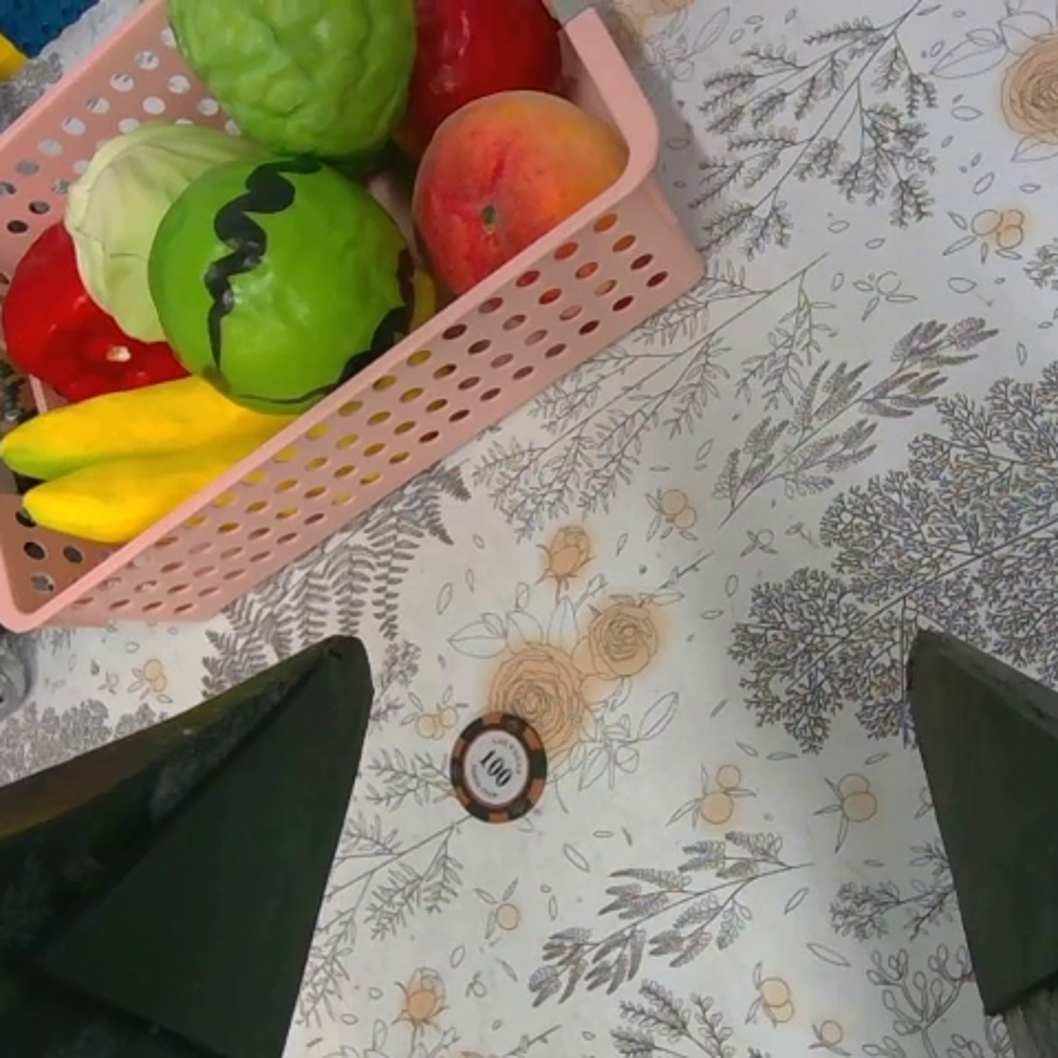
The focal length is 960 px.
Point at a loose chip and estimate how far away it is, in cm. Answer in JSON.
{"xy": [501, 765], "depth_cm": 35.2}
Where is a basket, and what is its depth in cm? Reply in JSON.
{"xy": [426, 397], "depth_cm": 33.5}
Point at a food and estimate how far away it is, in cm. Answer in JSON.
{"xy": [276, 274], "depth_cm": 27.5}
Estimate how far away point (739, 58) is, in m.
0.366
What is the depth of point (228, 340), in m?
0.281
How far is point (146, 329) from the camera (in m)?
0.355
